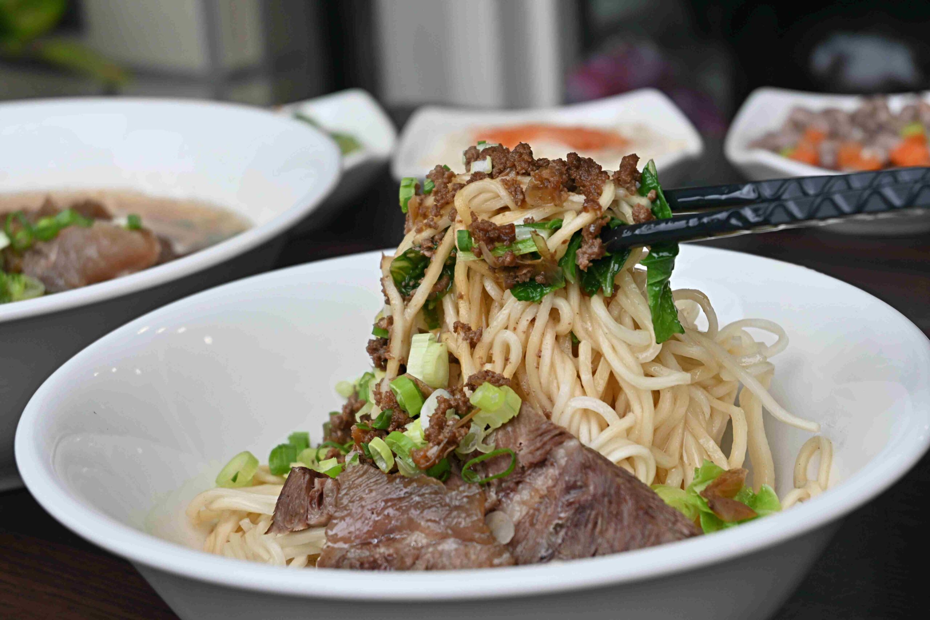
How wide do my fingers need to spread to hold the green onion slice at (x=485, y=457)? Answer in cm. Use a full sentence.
A gripper closing on the green onion slice at (x=485, y=457) needs an opening of about 1.2 cm.
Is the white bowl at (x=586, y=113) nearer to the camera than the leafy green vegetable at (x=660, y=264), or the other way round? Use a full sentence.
Of the leafy green vegetable at (x=660, y=264) and the white bowl at (x=586, y=113), the camera is closer to the leafy green vegetable.
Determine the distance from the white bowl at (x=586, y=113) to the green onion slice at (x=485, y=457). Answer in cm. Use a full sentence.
The straight-line distance between the white bowl at (x=586, y=113) and the green onion slice at (x=485, y=457) is 41.1 cm.
